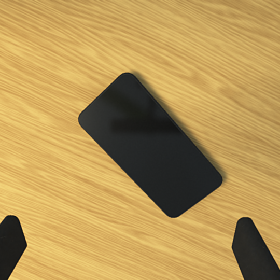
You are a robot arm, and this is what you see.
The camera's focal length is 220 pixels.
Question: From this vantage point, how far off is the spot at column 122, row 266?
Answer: Roughly 28.4 centimeters.

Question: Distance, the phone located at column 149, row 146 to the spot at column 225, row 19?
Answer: Roughly 14.0 centimeters.

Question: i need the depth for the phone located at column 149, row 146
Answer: Roughly 23.4 centimeters.

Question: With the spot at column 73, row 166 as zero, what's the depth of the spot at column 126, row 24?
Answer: Roughly -4.0 centimeters.

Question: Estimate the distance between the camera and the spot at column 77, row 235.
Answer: Roughly 27.6 centimeters.

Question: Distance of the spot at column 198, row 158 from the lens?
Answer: Roughly 23.4 centimeters.

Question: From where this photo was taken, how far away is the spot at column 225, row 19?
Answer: Roughly 20.7 centimeters.

